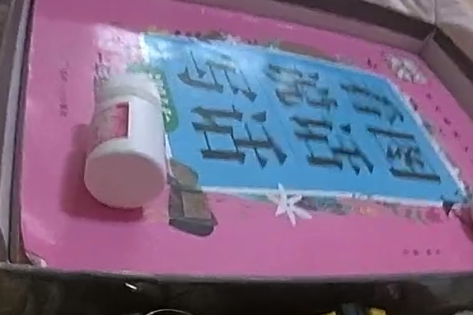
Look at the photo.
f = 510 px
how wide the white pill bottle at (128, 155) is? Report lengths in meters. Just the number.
0.024
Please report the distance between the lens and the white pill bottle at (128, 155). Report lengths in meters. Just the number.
0.158
